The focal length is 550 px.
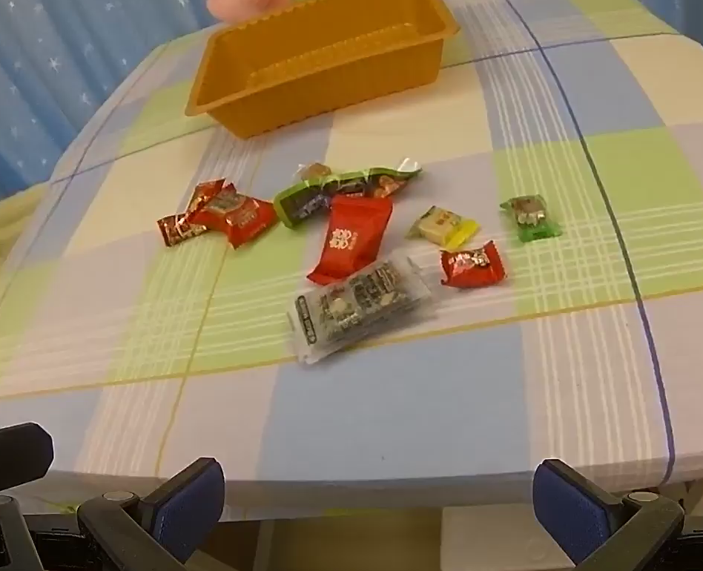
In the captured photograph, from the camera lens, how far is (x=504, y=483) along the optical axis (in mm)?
256

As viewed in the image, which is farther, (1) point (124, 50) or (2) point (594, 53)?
(1) point (124, 50)

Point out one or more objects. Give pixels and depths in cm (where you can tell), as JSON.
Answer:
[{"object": "red packet", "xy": [349, 248], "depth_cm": 36.3}, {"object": "orange tray", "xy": [210, 99]}, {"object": "clear dark-printed packet", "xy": [362, 308]}, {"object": "white box", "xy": [500, 544], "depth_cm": 64.6}, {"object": "table", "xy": [604, 377], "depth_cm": 26.9}, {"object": "green packet", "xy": [340, 185], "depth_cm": 41.0}]

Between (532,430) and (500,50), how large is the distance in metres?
0.438

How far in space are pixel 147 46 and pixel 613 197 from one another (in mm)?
1025

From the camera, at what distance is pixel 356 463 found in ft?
0.930

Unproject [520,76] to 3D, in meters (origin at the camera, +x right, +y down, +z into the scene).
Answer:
(0.162, -0.208, 0.501)

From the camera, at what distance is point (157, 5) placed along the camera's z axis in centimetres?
96.7

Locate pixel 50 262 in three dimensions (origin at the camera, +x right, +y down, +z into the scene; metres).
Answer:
(-0.329, -0.031, 0.543)

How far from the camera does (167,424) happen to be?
0.342 meters

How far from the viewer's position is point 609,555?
0.217 feet

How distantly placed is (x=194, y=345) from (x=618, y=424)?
0.281 meters

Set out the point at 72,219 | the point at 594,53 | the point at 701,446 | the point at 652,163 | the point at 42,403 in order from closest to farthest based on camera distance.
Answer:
the point at 701,446
the point at 652,163
the point at 42,403
the point at 594,53
the point at 72,219

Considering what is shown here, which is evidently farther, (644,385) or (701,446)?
(644,385)

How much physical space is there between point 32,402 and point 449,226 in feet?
1.180

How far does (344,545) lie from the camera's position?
83.3 cm

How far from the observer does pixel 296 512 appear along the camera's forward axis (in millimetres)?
305

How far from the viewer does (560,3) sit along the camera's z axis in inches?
23.62
